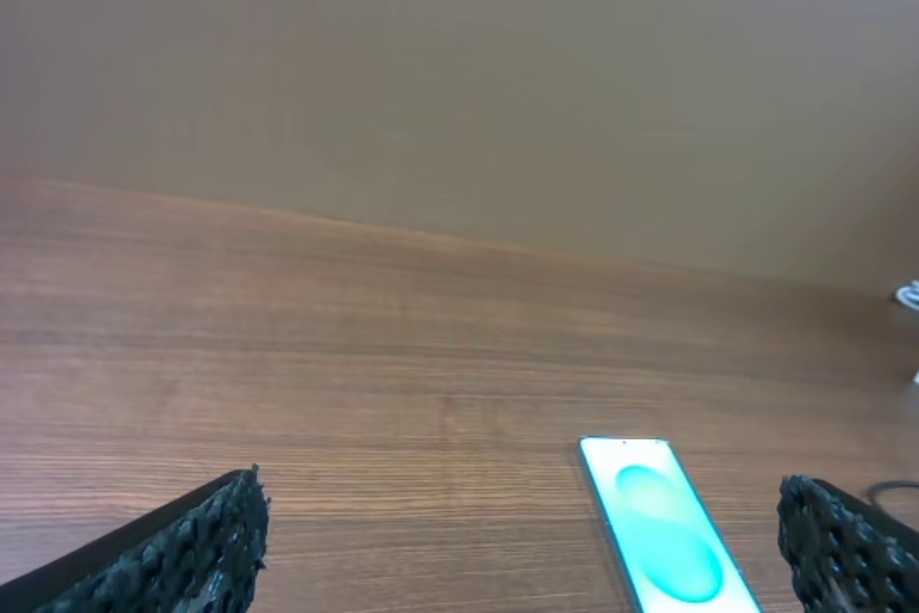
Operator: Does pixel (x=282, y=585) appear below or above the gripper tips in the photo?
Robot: Below.
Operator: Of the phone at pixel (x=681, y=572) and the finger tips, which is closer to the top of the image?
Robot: The finger tips.
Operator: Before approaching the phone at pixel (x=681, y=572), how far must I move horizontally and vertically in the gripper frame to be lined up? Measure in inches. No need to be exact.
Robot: Right: 3 inches; down: 8 inches.
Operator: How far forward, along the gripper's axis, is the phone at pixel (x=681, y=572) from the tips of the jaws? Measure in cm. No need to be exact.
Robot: 14 centimetres.
